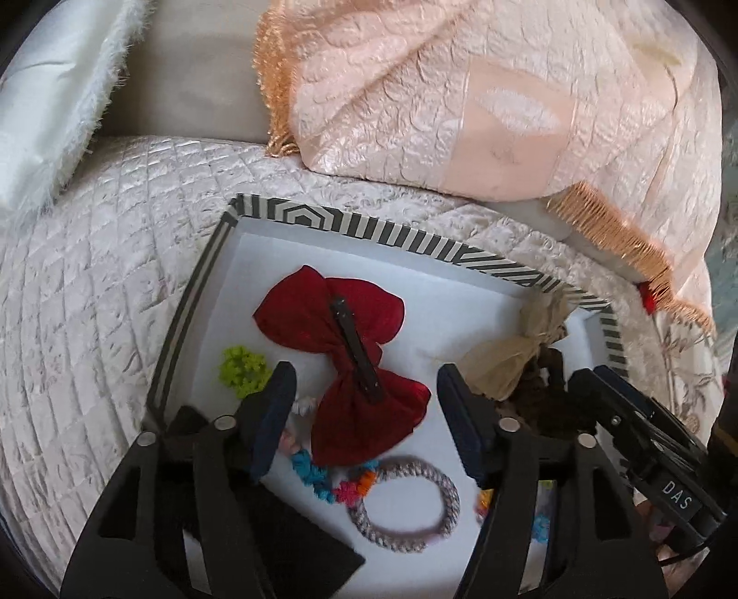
nearest pick (the spot at <483, 312>, the small lime-green scrunchie located at <242, 369>):
the small lime-green scrunchie located at <242, 369>
farther one between the spot at <151, 476> and the spot at <250, 278>:
the spot at <250, 278>
the spot at <319, 80> camera range:
17.1 cm
the spot at <447, 260> distance from viewpoint:
18.6 cm
depth reading for the spot at <232, 187>:
20.5 cm
the spot at <447, 260> to the spot at <319, 80> dist:
17.2 cm
